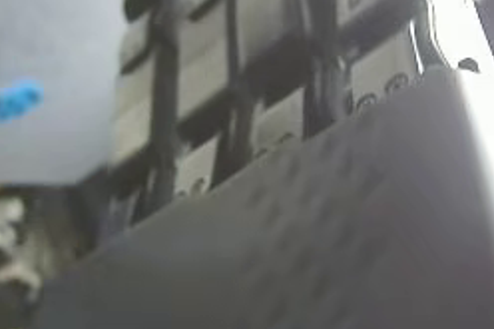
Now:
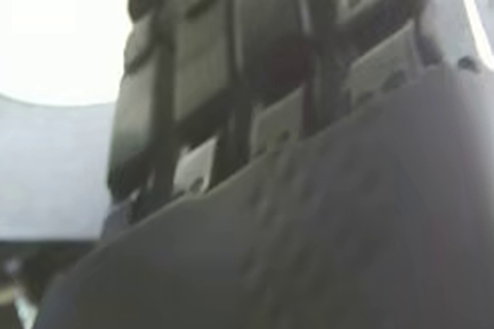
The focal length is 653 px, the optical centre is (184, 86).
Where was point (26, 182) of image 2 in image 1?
out of view
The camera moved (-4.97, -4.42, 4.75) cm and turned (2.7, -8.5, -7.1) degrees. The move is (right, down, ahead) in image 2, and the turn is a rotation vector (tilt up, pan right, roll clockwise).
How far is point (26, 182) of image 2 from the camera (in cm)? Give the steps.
Same point in image 1: out of view, so can't triangulate
Depth by eye ≈ 43.2 cm
